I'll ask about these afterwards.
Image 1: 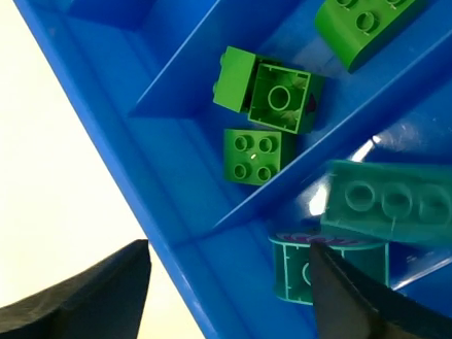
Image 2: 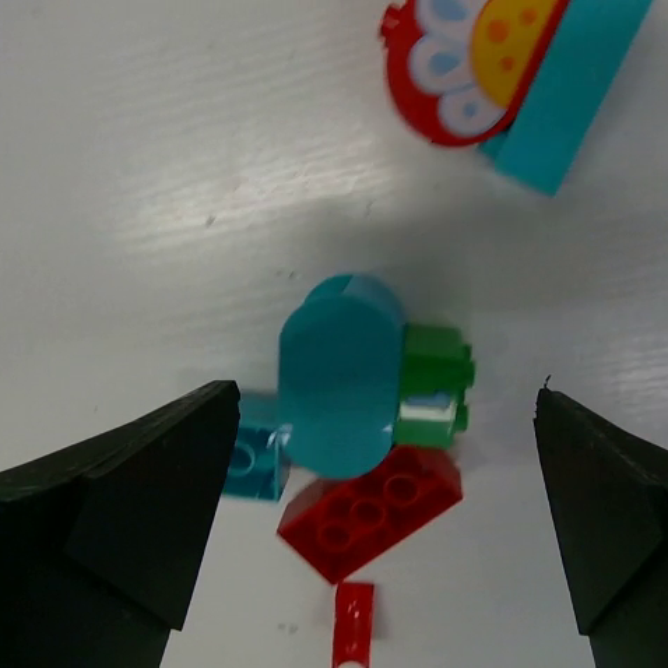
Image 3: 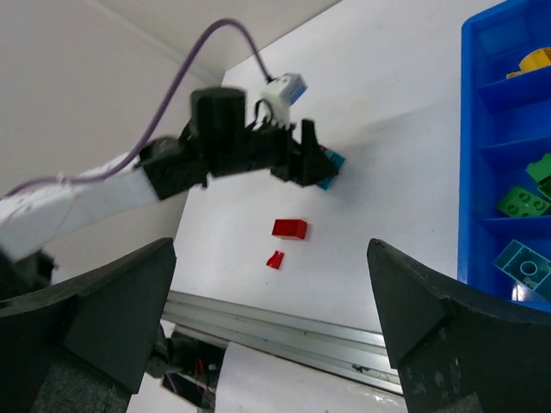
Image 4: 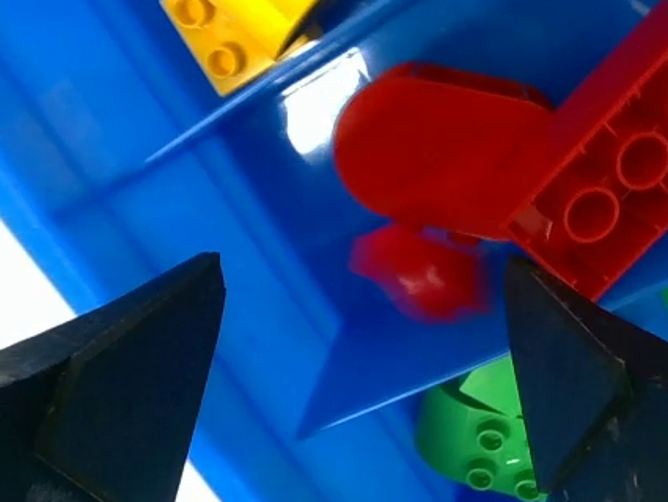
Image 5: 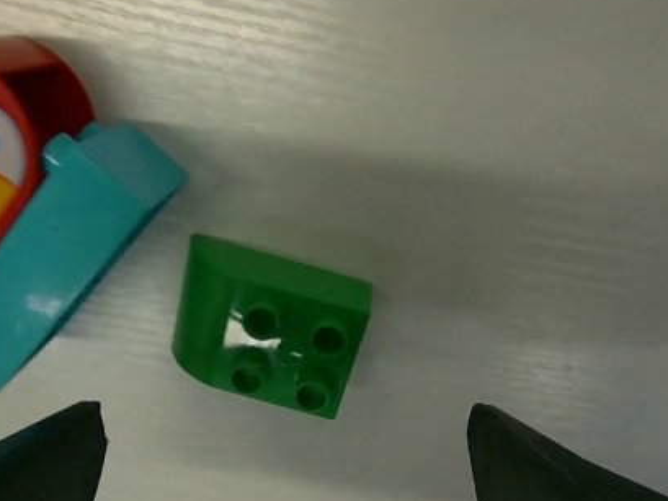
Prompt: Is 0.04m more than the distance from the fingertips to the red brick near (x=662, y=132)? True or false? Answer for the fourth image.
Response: False

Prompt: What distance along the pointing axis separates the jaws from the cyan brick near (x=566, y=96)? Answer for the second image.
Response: 0.060m

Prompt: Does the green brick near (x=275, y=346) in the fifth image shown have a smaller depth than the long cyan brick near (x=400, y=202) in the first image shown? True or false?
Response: True

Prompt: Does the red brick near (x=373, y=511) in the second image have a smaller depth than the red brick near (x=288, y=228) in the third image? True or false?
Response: True

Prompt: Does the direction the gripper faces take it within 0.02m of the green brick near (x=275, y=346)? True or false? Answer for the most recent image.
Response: True

